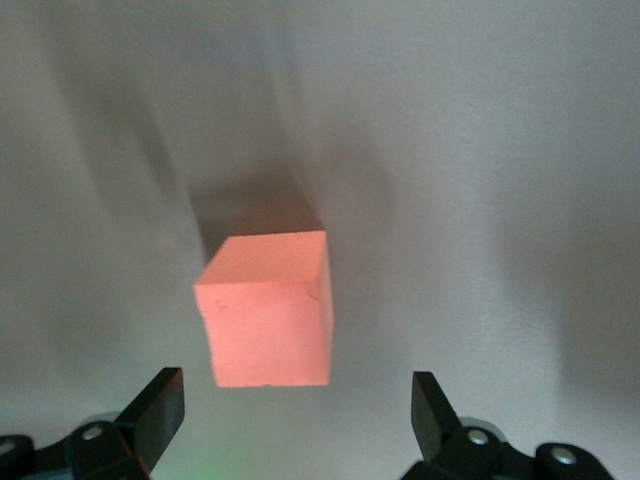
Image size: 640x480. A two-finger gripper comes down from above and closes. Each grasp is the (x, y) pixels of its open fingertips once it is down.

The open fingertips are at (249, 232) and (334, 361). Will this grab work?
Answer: Yes

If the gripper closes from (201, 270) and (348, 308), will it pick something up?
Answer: Yes

